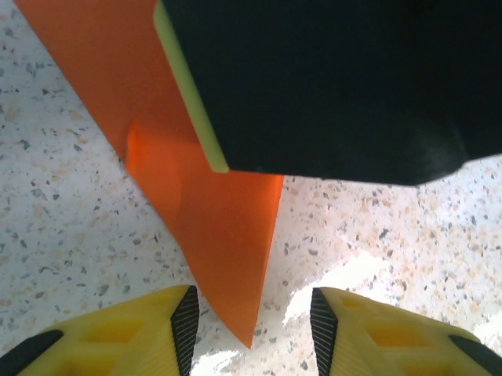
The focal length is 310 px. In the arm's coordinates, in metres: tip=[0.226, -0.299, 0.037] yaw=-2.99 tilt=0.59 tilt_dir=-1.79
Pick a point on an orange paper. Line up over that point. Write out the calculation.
Orange paper: pixel (103, 43)
Where the gripper would land: (239, 280)
Error right in the image: about -0.051 m
Error up in the image: about 0.088 m
Image right, in the arm's axes = (cos(yaw), sin(yaw)) = (cos(-2.99), sin(-2.99)) = (-0.989, -0.151)
Image up, in the arm's axes = (-sin(yaw), cos(yaw)) = (0.151, -0.989)
Move = error right * image right + error up * image up = -0.051 * (-0.989, -0.151) + 0.088 * (0.151, -0.989) = (0.064, -0.079) m
New position = tip + move = (0.226, -0.299) + (0.064, -0.079) = (0.290, -0.378) m
Length of the move = sqrt(0.064^2 + (-0.079)^2) = 0.102 m
Already lined up (within 0.02 m)? 0.102 >= 0.02, so no
